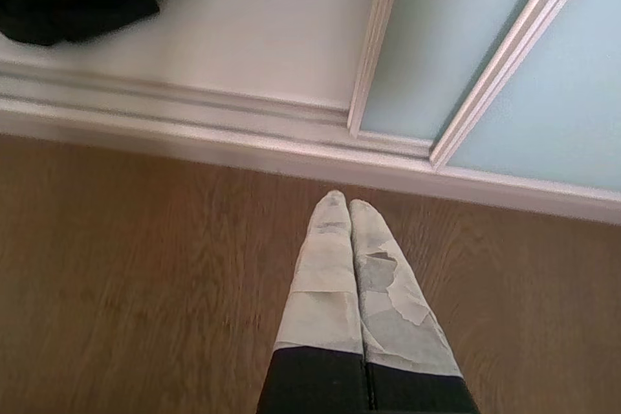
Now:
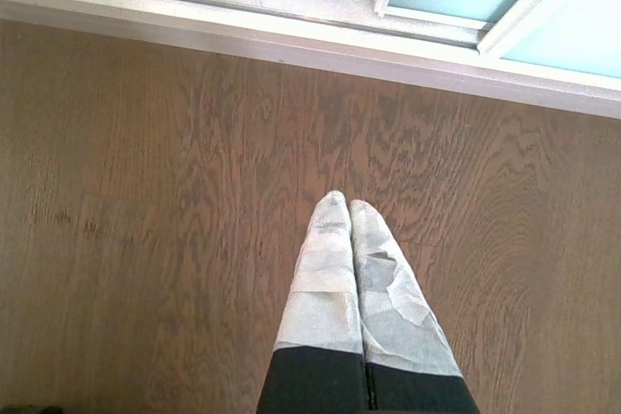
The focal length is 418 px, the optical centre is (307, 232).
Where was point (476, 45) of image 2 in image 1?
[428, 157]
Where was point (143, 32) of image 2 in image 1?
[172, 151]
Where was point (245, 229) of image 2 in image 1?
[246, 306]
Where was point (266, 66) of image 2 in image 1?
[266, 176]
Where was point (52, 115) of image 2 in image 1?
[90, 212]
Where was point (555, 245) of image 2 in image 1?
[515, 317]
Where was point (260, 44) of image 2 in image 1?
[263, 158]
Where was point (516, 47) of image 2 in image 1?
[456, 156]
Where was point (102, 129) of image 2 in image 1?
[130, 222]
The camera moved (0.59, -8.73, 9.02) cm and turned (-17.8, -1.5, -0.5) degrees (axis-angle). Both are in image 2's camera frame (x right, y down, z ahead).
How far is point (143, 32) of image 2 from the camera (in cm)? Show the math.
Match in image 1: (172, 151)
Lens distortion: small
With the camera's turn undone = (172, 151) rotated by (17.8, 1.5, 0.5) degrees = (170, 3)
Disparity in y = 3 - 32 = -29 px
Pixels from centre = 3 - 232 = -229 px
Depth = (focal length * move down - pixels from centre * move ahead) / disparity = (418 * (-8.73) - (-229) * 9.02) / (-29) = (-3649.14 - (-2065.58)) / (-29) = -1583.56 / (-29) = 54.6 cm
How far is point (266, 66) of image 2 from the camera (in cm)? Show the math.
Match in image 1: (266, 176)
Lens distortion: small
With the camera's turn undone = (266, 176) rotated by (17.8, 1.5, 0.5) degrees = (275, 33)
Disparity in y = 33 - 66 = -33 px
Pixels from centre = 33 - 232 = -199 px
Depth = (focal length * move down - pixels from centre * move ahead) / disparity = (418 * (-8.73) - (-199) * 9.02) / (-33) = (-3649.14 - (-1794.98)) / (-33) = -1854.16 / (-33) = 56.2 cm
